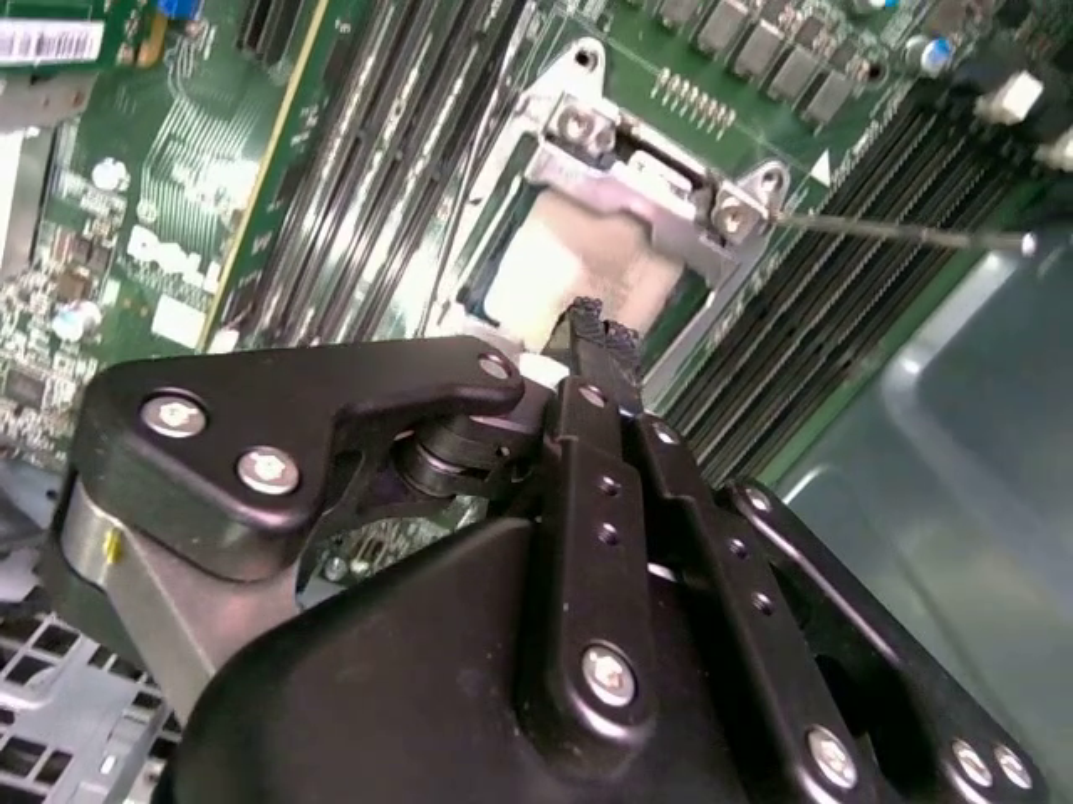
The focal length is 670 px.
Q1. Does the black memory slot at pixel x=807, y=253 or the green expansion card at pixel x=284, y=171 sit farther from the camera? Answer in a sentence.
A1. The farther one is the black memory slot.

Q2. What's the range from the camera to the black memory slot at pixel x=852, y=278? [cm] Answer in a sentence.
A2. It's roughly 18.2 cm from the lens.

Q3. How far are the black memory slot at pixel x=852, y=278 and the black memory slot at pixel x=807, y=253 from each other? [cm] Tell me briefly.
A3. Best guess: 1.8 cm.

